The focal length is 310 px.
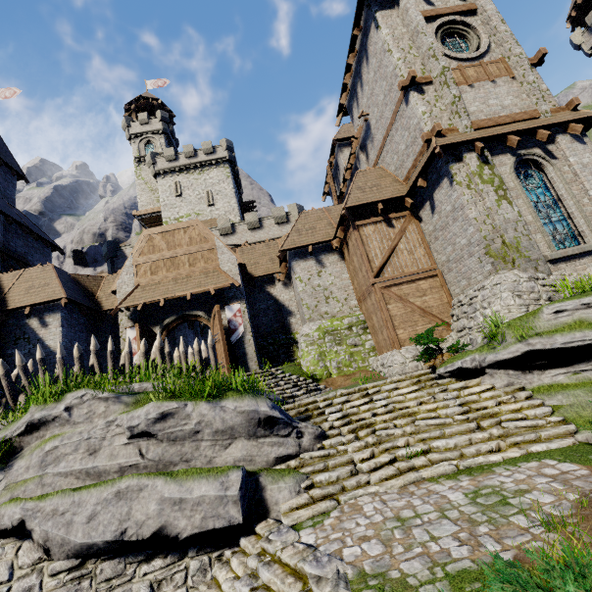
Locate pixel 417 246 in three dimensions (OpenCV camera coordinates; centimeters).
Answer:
(541, -223, 1408)

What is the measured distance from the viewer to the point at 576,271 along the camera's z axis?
10651 mm

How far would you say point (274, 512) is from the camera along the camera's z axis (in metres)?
6.84

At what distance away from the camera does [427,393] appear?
9638 mm

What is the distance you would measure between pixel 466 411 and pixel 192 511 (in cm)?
711

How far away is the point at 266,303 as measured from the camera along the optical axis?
1933cm

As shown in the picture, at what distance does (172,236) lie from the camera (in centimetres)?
1724

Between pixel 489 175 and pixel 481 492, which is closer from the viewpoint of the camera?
pixel 481 492

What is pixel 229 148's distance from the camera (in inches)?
1674

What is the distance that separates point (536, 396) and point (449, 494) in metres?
4.50

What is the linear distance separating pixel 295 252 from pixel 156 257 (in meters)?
7.51

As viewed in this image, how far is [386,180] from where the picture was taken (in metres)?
15.6

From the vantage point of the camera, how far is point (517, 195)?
1145 centimetres

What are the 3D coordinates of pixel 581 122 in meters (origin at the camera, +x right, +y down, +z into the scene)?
(11.10, -6.78, 12.21)

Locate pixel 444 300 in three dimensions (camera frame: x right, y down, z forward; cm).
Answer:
(628, 17, 1338)

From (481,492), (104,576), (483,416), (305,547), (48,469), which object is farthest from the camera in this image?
(483,416)

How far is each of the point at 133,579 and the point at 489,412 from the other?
8.83 metres

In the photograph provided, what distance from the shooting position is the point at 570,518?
14.1 feet

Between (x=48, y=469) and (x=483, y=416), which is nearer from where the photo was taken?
(x=48, y=469)

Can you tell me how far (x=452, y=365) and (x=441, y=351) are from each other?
125 cm

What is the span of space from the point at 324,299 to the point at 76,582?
12.9 m

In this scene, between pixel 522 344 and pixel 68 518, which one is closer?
pixel 68 518

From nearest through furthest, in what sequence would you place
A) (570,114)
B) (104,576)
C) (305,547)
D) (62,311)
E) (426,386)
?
(305,547) → (104,576) → (426,386) → (570,114) → (62,311)
